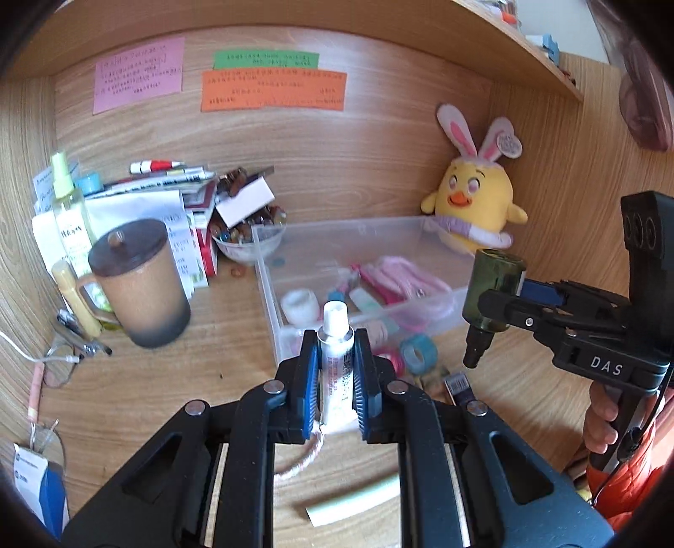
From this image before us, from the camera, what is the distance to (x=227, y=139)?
311mm

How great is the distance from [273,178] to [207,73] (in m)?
0.196

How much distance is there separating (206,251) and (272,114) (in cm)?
21.3

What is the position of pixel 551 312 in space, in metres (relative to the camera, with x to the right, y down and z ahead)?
(0.120, 0.022, 0.107)

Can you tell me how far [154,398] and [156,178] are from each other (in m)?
0.236

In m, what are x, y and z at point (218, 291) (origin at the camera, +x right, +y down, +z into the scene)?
(-0.152, 0.025, 0.309)

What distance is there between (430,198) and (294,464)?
0.488 m

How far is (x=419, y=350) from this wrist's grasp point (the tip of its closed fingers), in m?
0.128

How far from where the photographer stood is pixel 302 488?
0.146 m

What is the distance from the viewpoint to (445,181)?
0.428 metres

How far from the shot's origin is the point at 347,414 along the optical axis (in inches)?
4.36

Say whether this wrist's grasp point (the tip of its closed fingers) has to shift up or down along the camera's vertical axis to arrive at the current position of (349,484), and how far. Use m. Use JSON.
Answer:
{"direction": "down", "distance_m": 0.129}

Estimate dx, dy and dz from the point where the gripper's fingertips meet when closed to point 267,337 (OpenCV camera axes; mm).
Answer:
(-74, 35, 133)

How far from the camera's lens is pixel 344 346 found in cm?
10.4

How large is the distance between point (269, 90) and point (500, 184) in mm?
389

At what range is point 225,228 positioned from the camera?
1.029ft

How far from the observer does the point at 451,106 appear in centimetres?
36.0

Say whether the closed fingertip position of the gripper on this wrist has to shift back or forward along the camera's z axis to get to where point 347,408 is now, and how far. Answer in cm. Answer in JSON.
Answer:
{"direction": "back", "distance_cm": 1.9}

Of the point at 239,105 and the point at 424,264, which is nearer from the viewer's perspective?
the point at 239,105

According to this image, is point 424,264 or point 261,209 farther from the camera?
point 424,264

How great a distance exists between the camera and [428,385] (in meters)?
0.220

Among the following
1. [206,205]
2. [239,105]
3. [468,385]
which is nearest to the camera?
[468,385]

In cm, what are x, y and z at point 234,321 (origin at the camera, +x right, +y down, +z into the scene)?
(-11.8, 5.5, 27.6)

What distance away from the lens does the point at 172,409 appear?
17.7cm

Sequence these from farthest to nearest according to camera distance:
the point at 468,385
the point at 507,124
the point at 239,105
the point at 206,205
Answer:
the point at 507,124, the point at 239,105, the point at 206,205, the point at 468,385

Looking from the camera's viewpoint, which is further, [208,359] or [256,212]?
[256,212]

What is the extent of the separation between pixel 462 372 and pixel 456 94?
47.0cm
